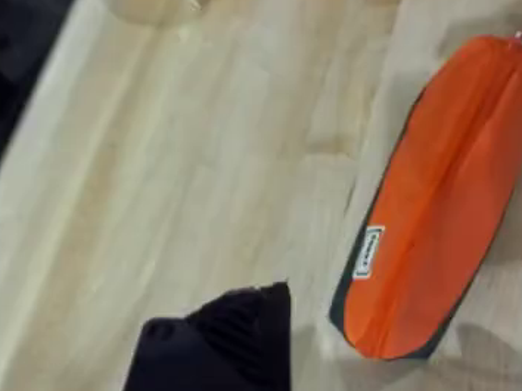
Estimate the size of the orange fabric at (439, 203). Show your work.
Real size ≈ 22.6 cm
Edges: (378, 357), (505, 40)
Size in the image = √((505 - 378)² + (357 - 40)²) = 341 px
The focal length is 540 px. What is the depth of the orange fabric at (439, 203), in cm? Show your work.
Distance = focal length · real size / size in the image = 540 · 22.6 / 341 = 35.8 cm
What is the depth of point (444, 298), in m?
0.339
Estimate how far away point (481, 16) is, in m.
0.447
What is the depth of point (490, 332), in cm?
37.2
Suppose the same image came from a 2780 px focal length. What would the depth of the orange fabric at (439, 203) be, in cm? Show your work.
Distance = focal length · real size / size in the image = 2780 · 22.6 / 341 = 184.2 cm
